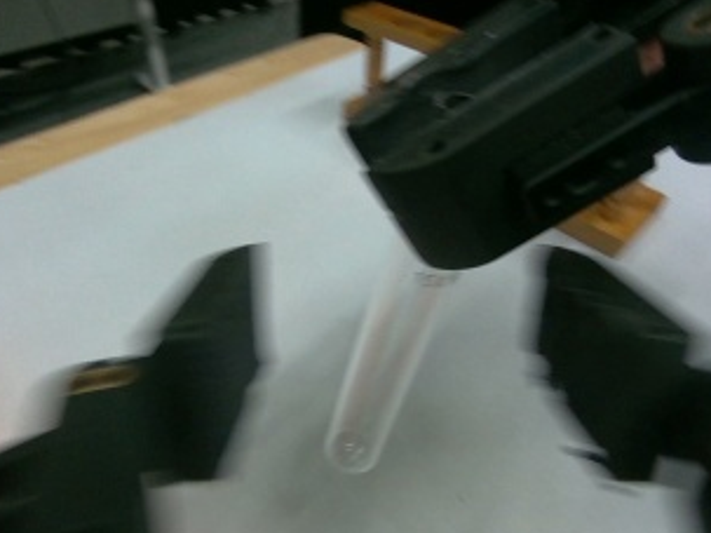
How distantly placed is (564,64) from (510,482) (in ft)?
0.61

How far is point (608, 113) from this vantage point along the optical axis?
2.74 inches

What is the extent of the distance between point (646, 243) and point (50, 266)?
366mm

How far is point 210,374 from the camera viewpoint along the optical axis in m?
0.07

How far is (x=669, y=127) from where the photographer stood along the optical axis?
0.229ft

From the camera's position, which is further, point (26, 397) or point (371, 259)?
point (371, 259)

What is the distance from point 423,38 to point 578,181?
11.79 inches

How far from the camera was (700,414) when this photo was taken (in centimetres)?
6.8

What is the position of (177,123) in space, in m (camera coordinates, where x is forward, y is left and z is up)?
(0.414, 0.146, 0.117)

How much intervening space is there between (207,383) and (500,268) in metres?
0.25

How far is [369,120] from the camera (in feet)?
0.28

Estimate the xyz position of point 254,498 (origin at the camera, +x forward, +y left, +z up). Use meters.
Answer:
(0.203, 0.041, -0.093)

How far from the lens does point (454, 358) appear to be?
10.09 inches

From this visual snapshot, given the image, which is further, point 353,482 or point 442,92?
point 353,482

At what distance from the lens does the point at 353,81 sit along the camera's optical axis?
0.48 metres

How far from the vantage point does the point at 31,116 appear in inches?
64.16

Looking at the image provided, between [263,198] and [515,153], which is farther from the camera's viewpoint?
[263,198]
